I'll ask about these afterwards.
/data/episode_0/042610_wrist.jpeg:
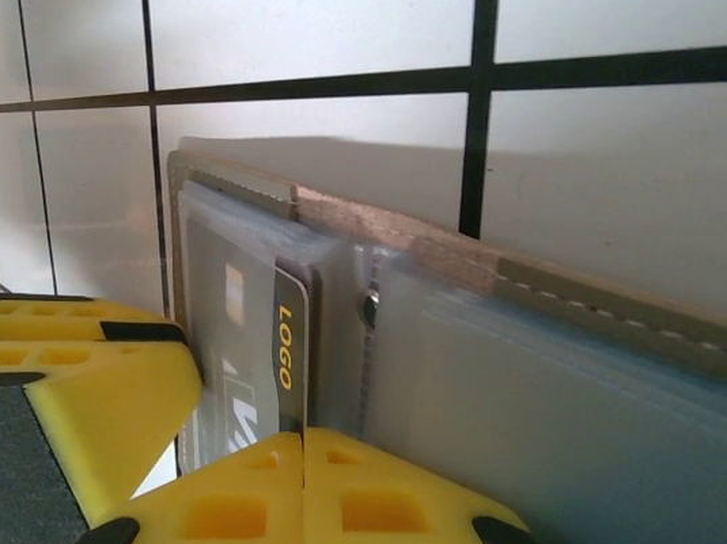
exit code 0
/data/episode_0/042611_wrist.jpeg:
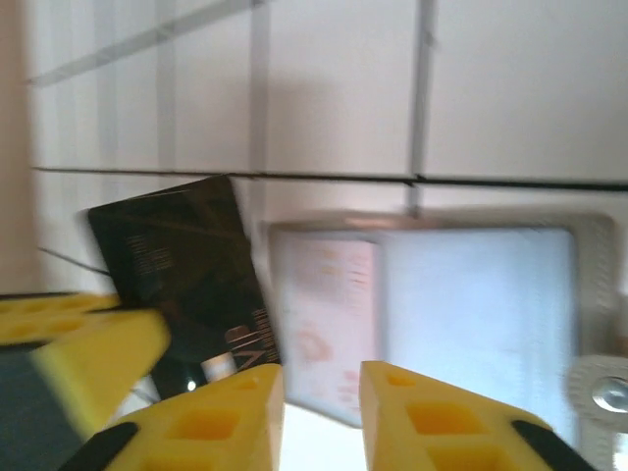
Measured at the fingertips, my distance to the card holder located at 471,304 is 3.2 inches.
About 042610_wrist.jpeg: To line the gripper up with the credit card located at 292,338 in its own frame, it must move 0.7 inches up.
